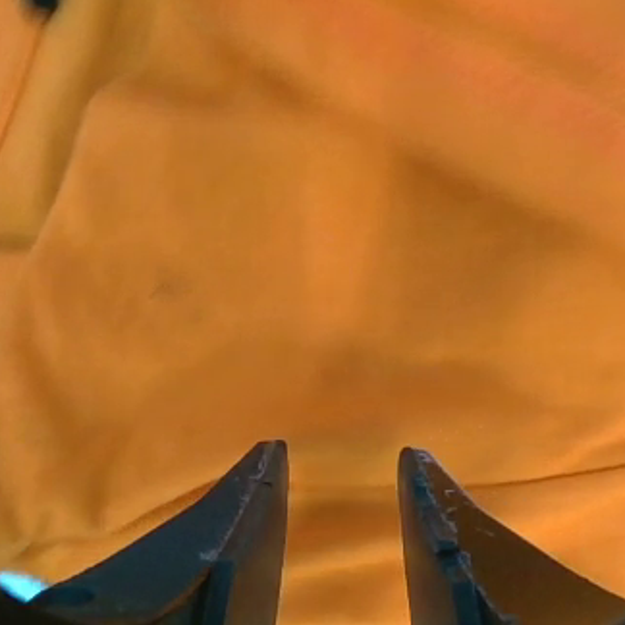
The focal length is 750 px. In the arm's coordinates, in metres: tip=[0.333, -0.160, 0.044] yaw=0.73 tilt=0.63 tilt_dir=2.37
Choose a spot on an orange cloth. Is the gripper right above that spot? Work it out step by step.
Orange cloth: at (479, 184)
Spot straight below the gripper: (349, 432)
Offset right in the picture ≈ 0.027 m
Offset up in the picture ≈ 0.056 m
Picture right, in the arm's axes = (cos(yaw), sin(yaw)) = (cos(0.73), sin(0.73)) = (0.745, 0.667)
Picture up, in the arm's axes = (-sin(yaw), cos(yaw)) = (-0.667, 0.745)
Move = offset right · picture right + offset up · picture up = 0.027 · (0.745, 0.667) + 0.056 · (-0.667, 0.745) = (-0.017, 0.060) m
Goal = tip + move = (0.333, -0.160) + (-0.017, 0.060) = (0.316, -0.100) m
Distance to move = √((-0.017)² + 0.060²) = 0.062 m
Lined up (within 0.02 m)? 0.062 ≥ 0.02, so no
